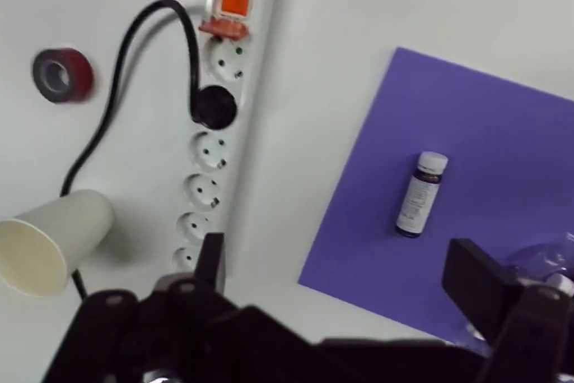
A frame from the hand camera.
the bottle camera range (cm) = 36.3
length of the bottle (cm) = 7.9
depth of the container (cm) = 38.0
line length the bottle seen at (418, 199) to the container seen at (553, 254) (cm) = 14.1
